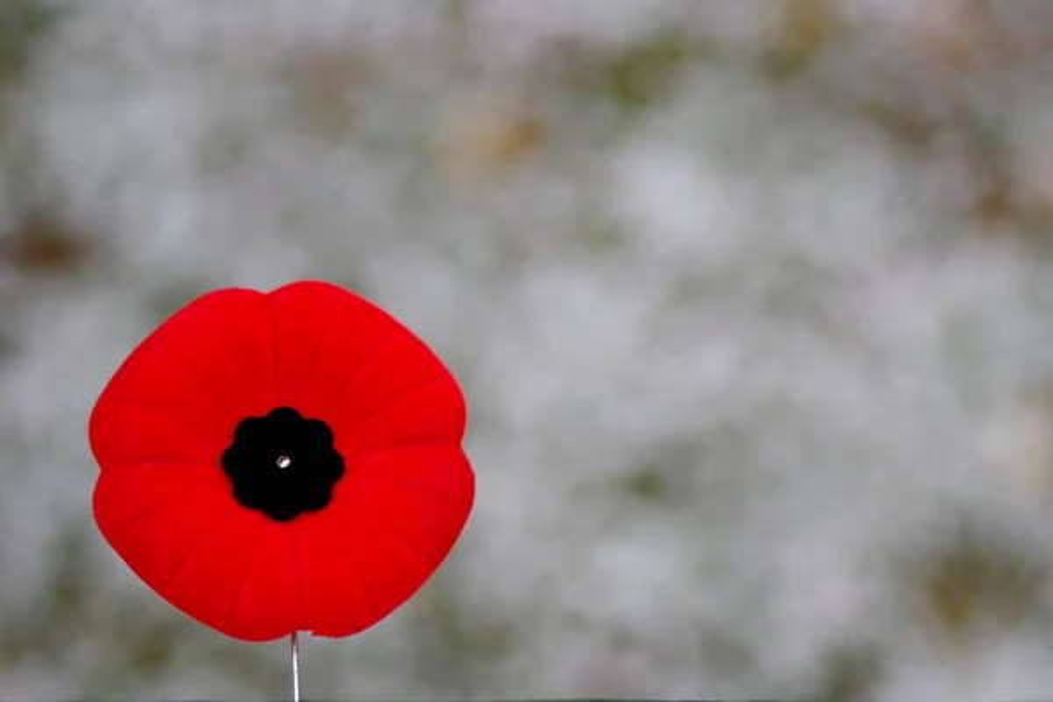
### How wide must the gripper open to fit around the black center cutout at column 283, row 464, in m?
Somewhere near 0.014 m.

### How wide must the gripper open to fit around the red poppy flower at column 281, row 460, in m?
Somewhere near 0.045 m.

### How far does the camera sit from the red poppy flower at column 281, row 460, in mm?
181 mm or so.

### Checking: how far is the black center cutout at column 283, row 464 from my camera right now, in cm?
Close to 18.1 cm.

